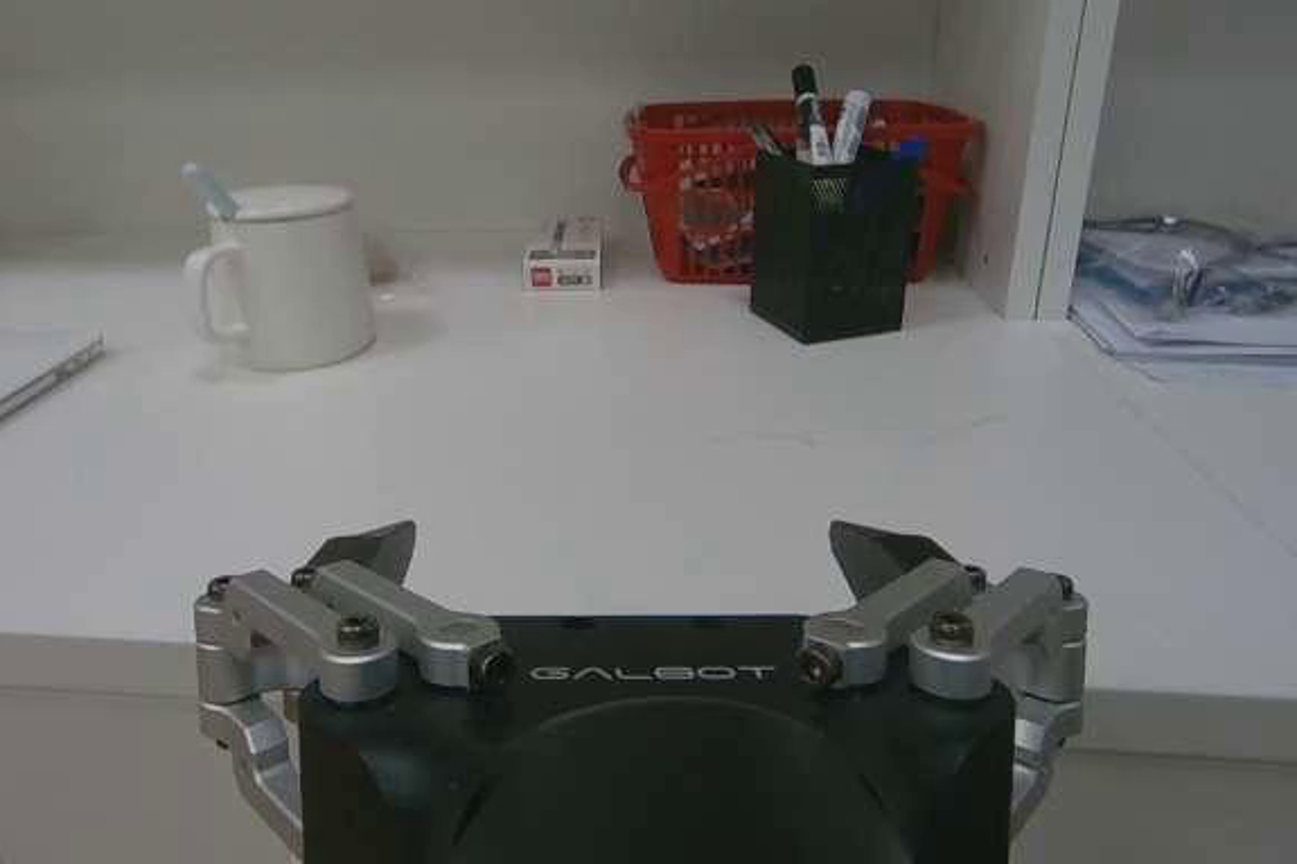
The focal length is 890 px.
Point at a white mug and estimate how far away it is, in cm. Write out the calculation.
Location: (289, 271)
Opposite edges: (183, 269), (368, 269)
Apparent size = 368 − 183 = 185 px
True size ≈ 10.4 cm
Depth = focal length × true size / apparent size = 890 × 10.4 / 185 = 50.0 cm
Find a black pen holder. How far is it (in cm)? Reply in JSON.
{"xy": [831, 237], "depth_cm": 52.3}
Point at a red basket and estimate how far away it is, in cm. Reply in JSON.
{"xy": [693, 177], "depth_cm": 61.3}
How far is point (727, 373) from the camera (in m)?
0.50
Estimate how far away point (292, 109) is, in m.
0.81
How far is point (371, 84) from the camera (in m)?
0.79
